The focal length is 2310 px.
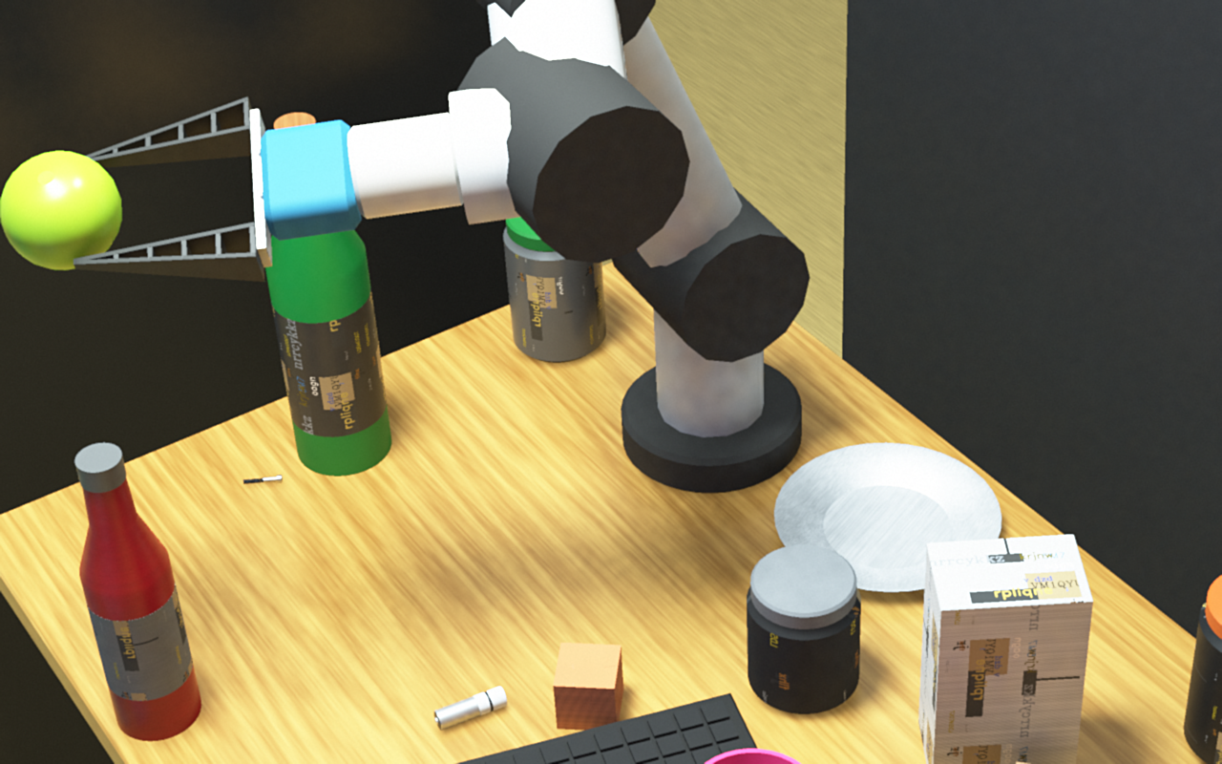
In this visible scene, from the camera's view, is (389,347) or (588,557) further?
(389,347)

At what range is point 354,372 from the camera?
1.766m

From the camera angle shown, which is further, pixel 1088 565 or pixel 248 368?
pixel 248 368

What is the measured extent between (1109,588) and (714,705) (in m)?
0.315

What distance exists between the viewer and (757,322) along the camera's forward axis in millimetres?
1705

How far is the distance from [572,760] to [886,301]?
2.528 feet

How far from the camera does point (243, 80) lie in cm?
202.3

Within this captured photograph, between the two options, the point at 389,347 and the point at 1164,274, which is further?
the point at 389,347

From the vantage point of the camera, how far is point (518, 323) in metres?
1.910

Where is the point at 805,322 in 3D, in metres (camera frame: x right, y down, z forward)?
(0.298, -0.092, 3.543)

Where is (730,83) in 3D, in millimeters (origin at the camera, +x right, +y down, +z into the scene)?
(214, -532, 4119)

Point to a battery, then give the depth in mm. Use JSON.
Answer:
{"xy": [470, 708], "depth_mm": 1595}

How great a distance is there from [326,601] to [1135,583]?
732 millimetres

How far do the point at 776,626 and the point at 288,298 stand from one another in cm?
45.2

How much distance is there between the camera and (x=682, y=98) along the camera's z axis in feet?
5.251

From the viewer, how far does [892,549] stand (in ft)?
5.625

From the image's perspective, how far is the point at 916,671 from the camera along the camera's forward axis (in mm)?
1619

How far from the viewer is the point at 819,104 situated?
4.047m

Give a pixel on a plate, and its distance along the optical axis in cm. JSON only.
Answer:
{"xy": [885, 509], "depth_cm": 175.1}
